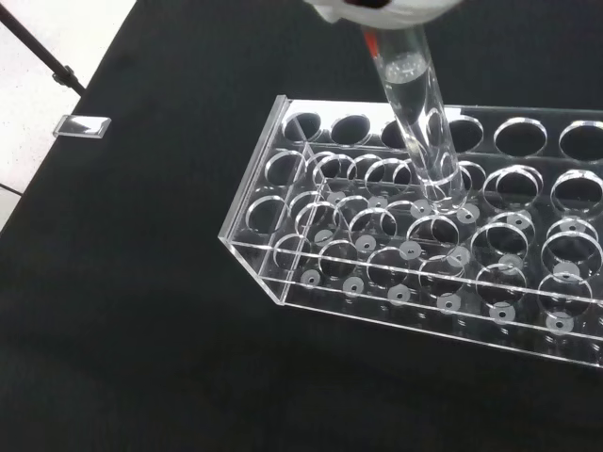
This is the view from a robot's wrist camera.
Tell me how far into the scene point column 337, row 111 sits, measured from the camera. I need it in m. -> The camera is 0.27 m from point column 337, row 111.
ok so point column 330, row 253 and point column 360, row 100, which one is further away from the camera in this shot -> The farther one is point column 360, row 100.
For this image, determine the depth of point column 411, row 174. I need it in m. -> It's about 0.30 m away.
Can you tell if point column 572, row 113 is more than 0.5 m away from the camera? -> No
the depth at point column 448, row 373, in m? -> Approximately 0.26 m.
From the camera's point of view, is point column 141, row 407 more than 0.17 m away? -> Yes
